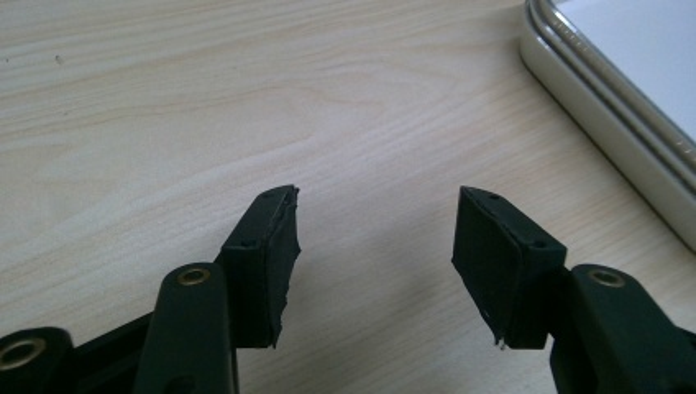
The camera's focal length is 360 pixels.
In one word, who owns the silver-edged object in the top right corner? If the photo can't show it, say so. Unknown
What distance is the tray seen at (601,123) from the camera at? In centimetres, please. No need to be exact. 14 centimetres from the camera.
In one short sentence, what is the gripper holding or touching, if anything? The gripper is open and isn't holding anything.
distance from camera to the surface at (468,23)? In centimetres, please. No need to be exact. About 18 centimetres.
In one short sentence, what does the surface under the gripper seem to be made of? It seems to be made of light wood or a wood-look laminate.
